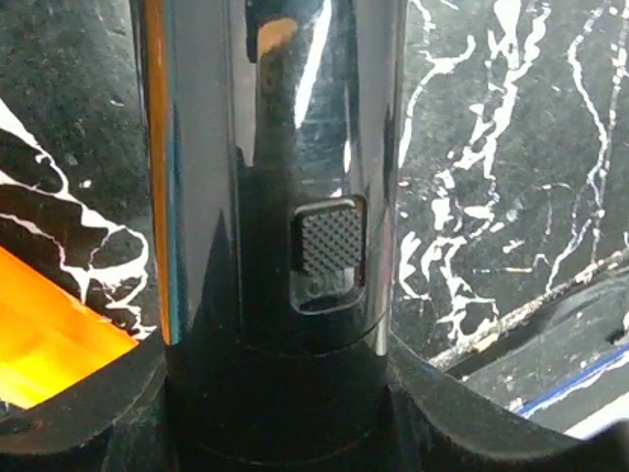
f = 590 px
How far does the glossy black microphone at (294, 150) lie from the point of view of this shot, in cm?

7.3 centimeters

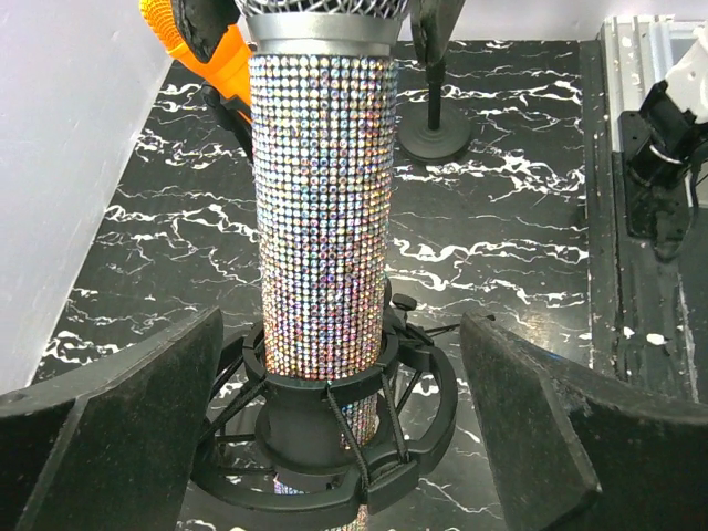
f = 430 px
How far does the surface at (82, 277) lie from the point of view of this shot, in cm?

63.9 centimeters

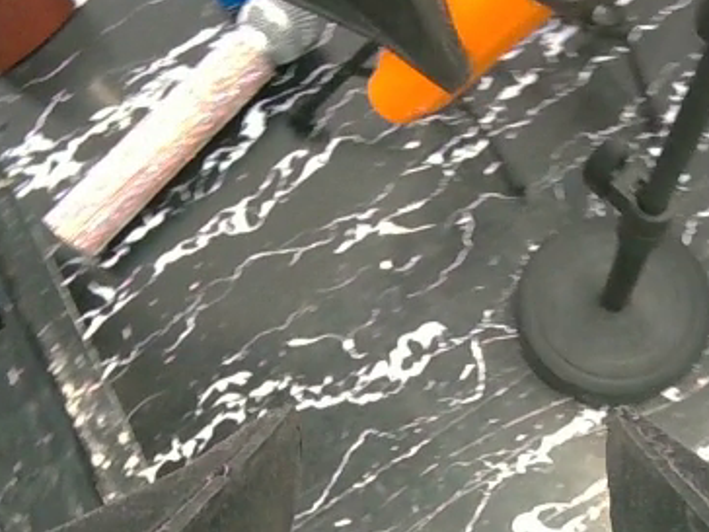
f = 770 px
How far does the surface at (371, 180) lie from the point of view of this shot, in cm?

53.2 centimeters

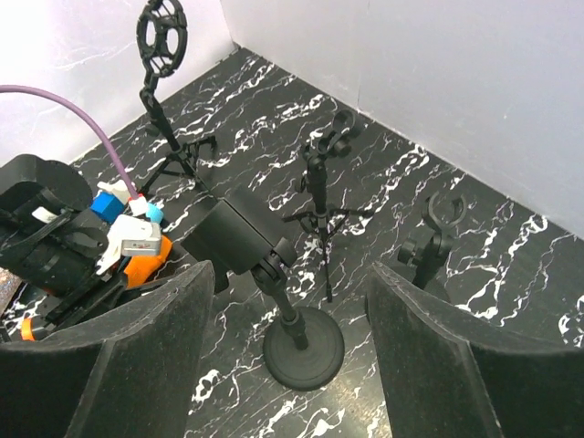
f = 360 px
How far does the black holder at (233, 239) lie from the point of view of this shot, in cm?

19.7 centimeters

